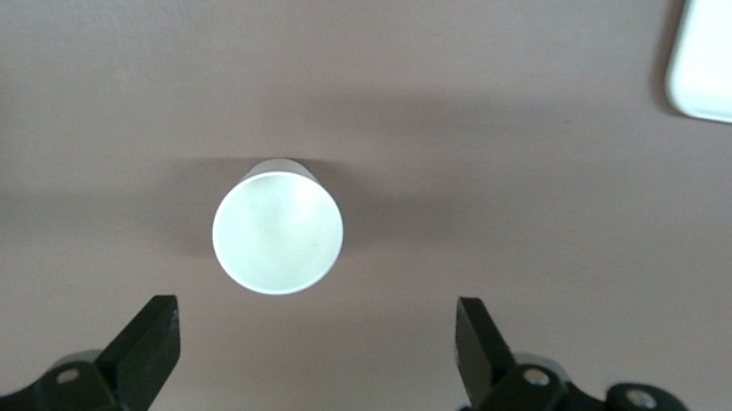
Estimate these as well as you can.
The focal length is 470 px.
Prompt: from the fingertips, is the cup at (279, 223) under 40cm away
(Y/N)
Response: Y

